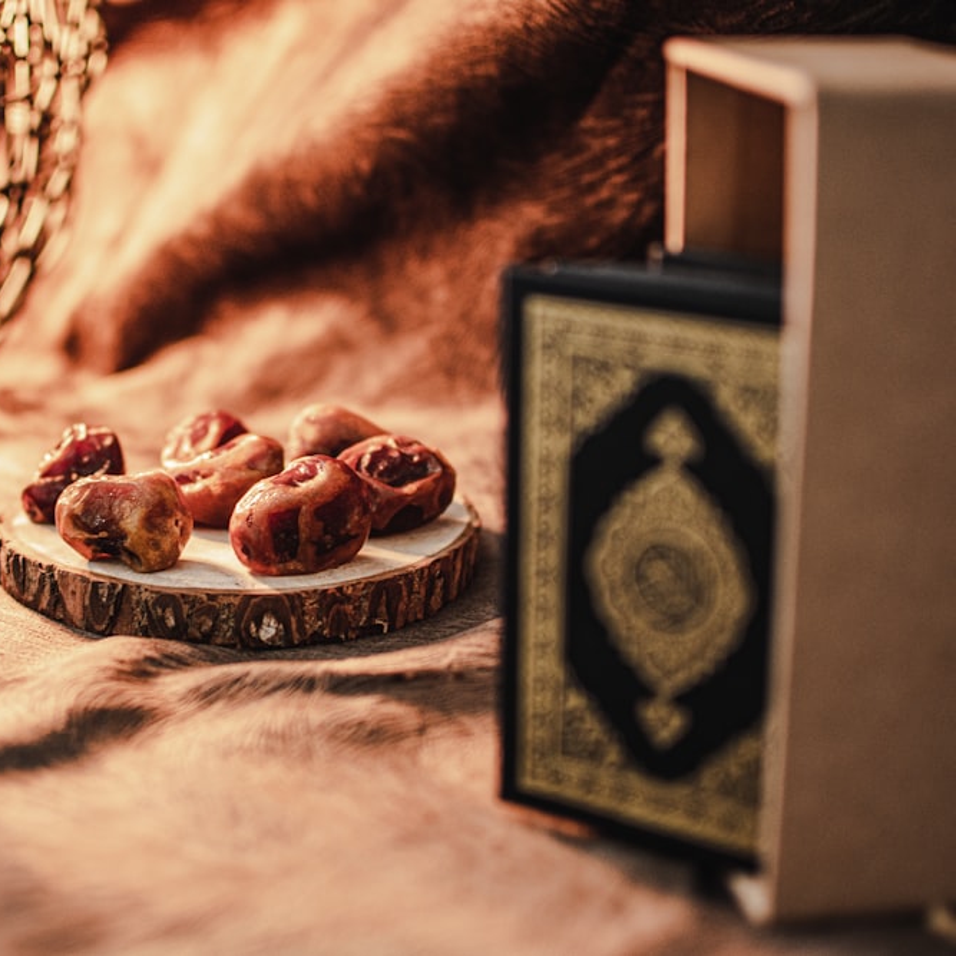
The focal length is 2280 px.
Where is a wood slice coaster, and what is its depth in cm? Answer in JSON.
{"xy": [237, 591], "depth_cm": 58.9}
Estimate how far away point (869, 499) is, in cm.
45.0
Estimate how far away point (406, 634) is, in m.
0.603
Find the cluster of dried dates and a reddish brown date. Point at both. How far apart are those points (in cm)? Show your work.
Cluster of dried dates: pixel (240, 490), depth ≈ 62.8 cm
Reddish brown date: pixel (301, 519), depth ≈ 58.7 cm
Difference in the image plane ≈ 1.7 cm
Depth difference = 62.8 - 58.7 = 4.1 cm
Straight-line distance = √(difference in the image plane² + depth difference²) = √(1.7² + 4.1²) = 4.4 cm
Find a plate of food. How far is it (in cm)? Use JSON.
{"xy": [241, 535], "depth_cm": 59.4}
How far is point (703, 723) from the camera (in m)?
0.475
